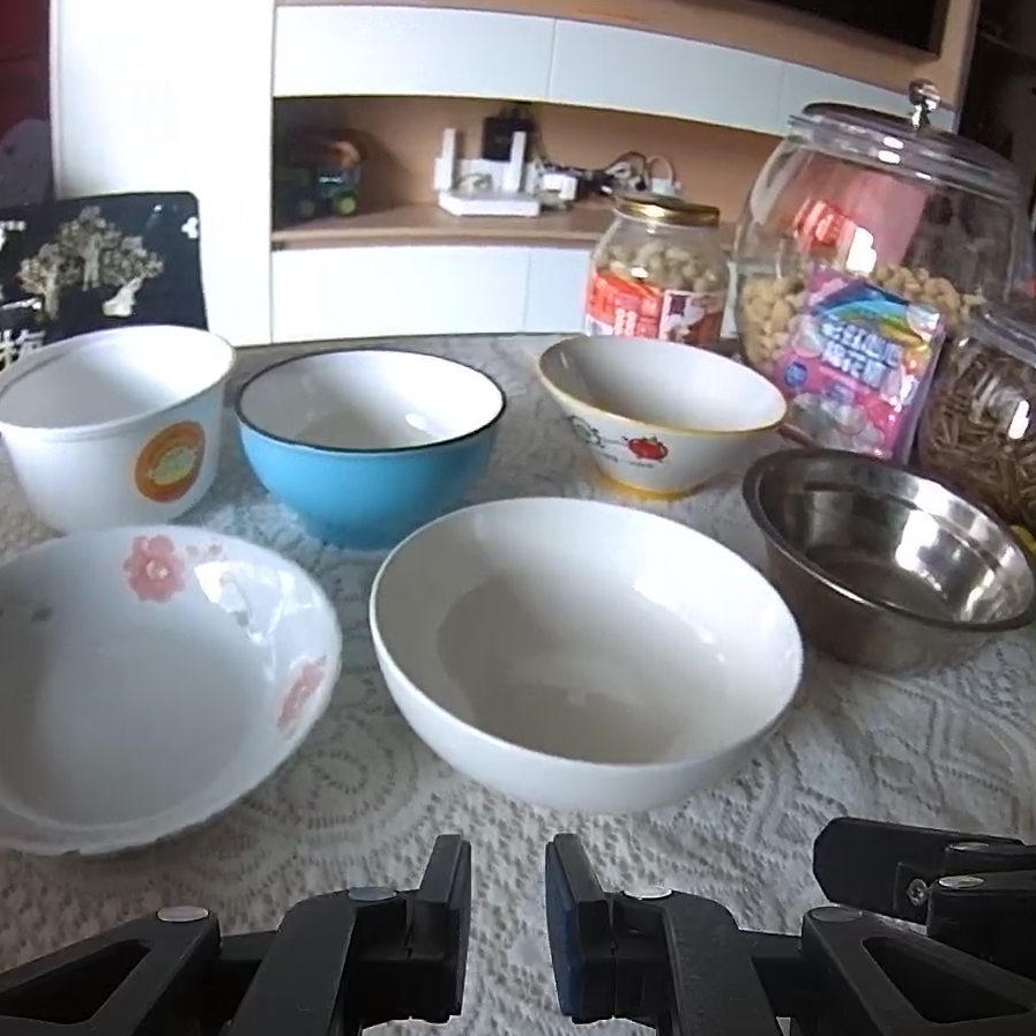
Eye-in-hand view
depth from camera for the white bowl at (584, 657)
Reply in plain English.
The camera is separated from the white bowl at (584, 657) by 37.0 cm.
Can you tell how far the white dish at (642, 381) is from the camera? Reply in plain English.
The estimated depth of the white dish at (642, 381) from the camera is 55.4 cm.
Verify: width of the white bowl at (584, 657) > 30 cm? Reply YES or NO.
NO.
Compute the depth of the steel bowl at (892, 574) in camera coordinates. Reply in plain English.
The steel bowl at (892, 574) is at a depth of 46.2 cm.
